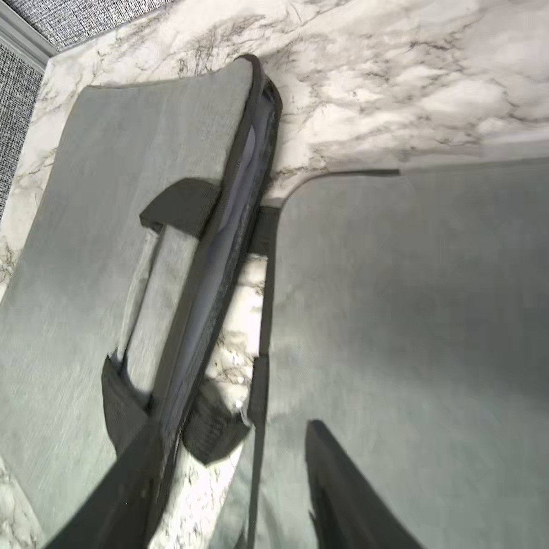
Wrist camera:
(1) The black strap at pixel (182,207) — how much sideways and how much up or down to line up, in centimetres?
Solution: Left: 3.9 cm, up: 3.0 cm.
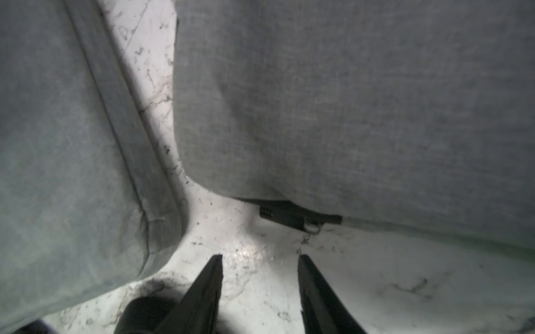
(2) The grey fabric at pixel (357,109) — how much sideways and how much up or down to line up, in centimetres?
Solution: Right: 3.7 cm, up: 7.3 cm.
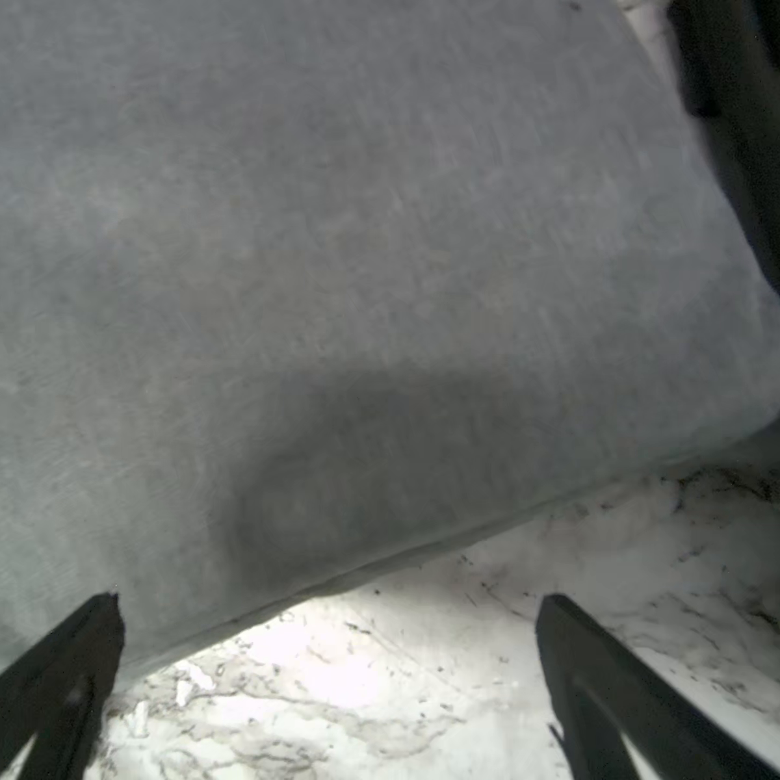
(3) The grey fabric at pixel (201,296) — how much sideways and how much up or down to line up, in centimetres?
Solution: Left: 4.2 cm, up: 5.1 cm.
